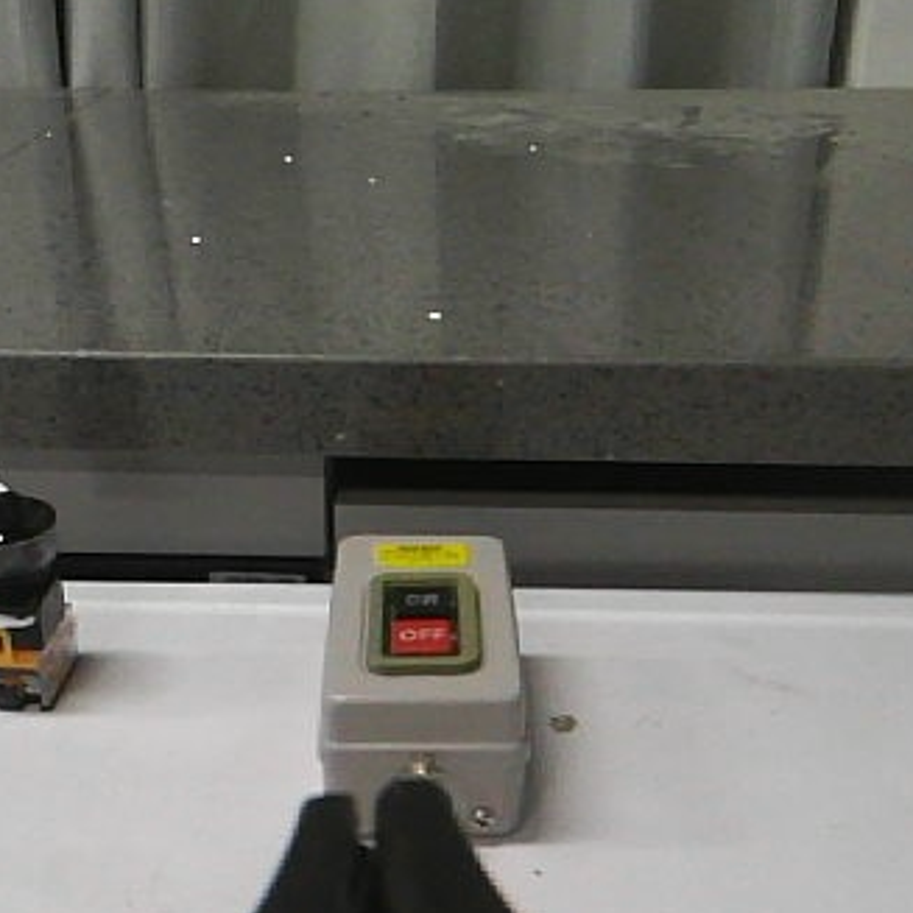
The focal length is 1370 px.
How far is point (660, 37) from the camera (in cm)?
108.3
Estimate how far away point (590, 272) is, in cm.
58.4
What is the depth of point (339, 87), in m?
1.121
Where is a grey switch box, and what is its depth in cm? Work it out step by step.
Position in the image: (420, 702)
Edges: (322, 686), (520, 686)
Apparent size = 520 - 322 = 198 px
Real size: about 5.5 cm
Distance = focal length * real size / apparent size = 1370 * 5.5 / 198 = 38.1 cm
